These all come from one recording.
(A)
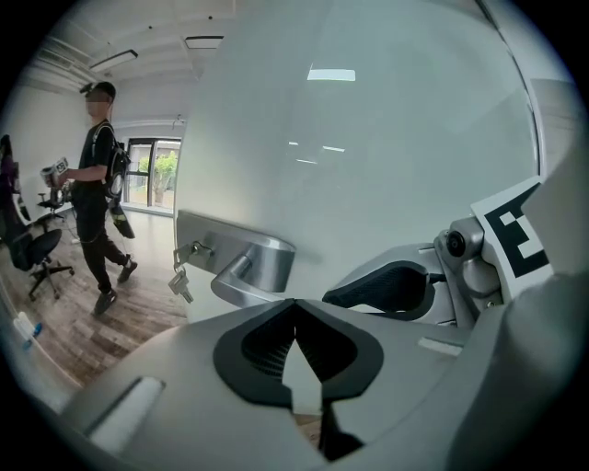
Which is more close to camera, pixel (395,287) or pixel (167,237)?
pixel (395,287)

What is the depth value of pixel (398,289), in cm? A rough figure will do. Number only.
10

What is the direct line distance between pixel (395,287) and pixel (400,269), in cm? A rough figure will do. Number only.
2

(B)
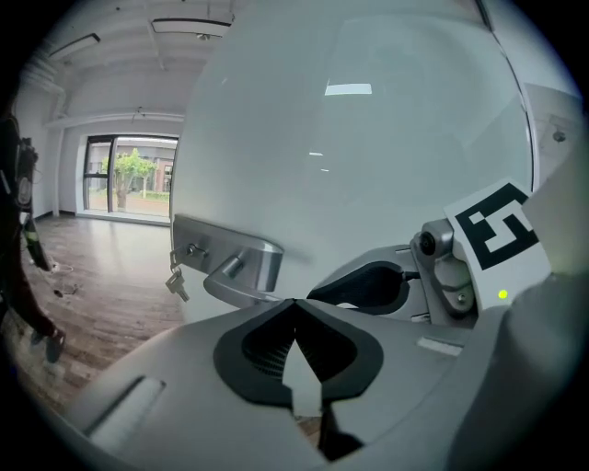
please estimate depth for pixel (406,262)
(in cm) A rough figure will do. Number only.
10

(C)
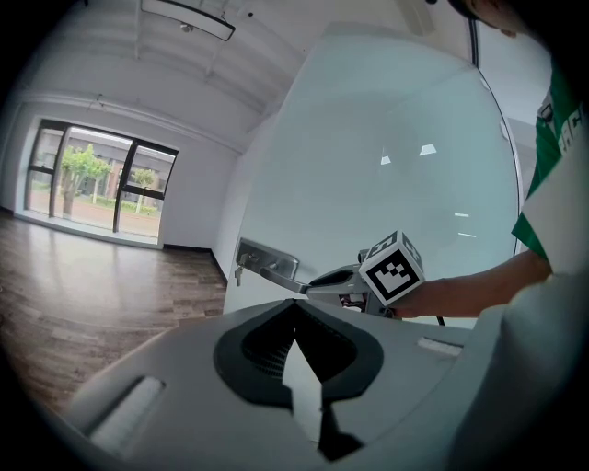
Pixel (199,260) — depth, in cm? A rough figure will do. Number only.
211

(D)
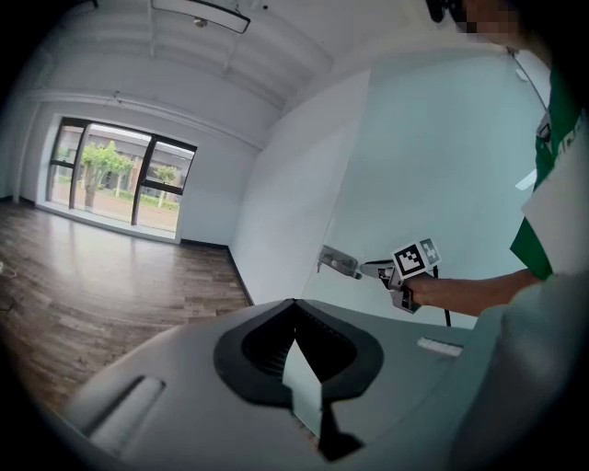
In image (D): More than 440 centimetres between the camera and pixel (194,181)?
No.

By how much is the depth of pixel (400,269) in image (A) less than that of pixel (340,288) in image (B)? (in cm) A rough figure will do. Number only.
2

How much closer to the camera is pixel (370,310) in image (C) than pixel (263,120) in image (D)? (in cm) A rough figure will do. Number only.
202

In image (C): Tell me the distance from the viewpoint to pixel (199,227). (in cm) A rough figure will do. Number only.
230

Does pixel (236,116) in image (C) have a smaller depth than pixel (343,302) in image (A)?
No.

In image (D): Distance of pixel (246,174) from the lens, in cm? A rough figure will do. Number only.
244

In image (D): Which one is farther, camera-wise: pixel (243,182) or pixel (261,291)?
pixel (243,182)

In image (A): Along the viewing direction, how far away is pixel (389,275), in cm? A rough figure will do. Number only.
10

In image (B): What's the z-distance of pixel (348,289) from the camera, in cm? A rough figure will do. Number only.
12

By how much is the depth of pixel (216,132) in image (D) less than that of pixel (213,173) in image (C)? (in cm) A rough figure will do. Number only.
37

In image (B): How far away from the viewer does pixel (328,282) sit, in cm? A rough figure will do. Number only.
13

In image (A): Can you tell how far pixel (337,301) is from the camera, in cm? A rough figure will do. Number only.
12

